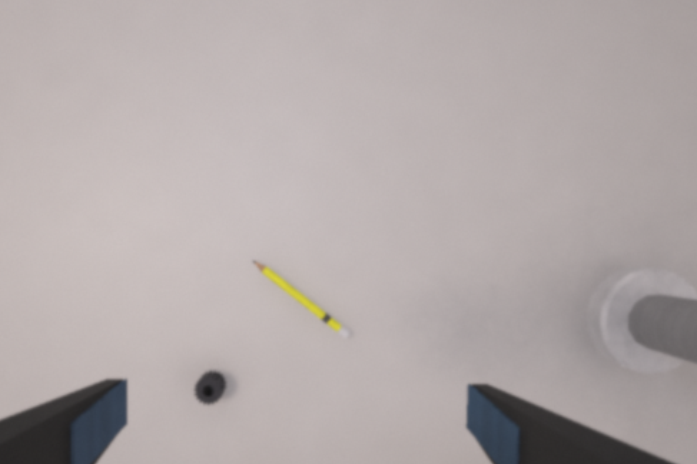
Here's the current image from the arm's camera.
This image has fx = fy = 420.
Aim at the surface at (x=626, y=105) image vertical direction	up
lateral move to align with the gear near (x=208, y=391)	left by 8 cm
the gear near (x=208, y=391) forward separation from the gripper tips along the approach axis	23 cm
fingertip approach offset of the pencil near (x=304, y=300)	23 cm
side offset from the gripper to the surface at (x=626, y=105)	right by 29 cm
